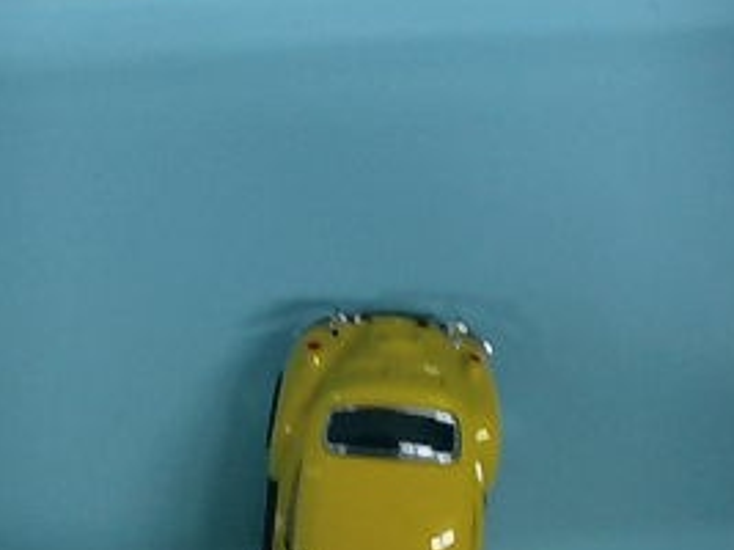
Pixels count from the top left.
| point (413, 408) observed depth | 9.5 inches |
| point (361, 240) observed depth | 10.9 inches |
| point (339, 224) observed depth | 10.9 inches |
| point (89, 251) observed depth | 10.9 inches |
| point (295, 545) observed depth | 9.5 inches |
